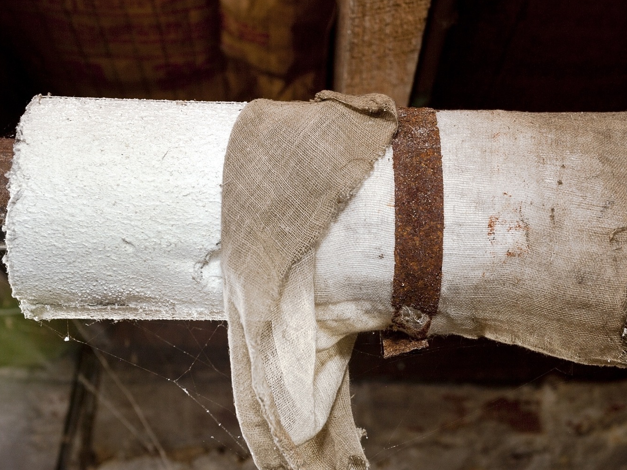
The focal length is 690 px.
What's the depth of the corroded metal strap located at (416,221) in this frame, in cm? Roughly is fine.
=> 37 cm.
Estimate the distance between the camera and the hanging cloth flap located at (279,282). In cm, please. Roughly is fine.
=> 36 cm.
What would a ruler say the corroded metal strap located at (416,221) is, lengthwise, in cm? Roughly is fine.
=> 13 cm.
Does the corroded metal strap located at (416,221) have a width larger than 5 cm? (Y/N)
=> N.
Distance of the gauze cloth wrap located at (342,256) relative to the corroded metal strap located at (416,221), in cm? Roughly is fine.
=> 4 cm.
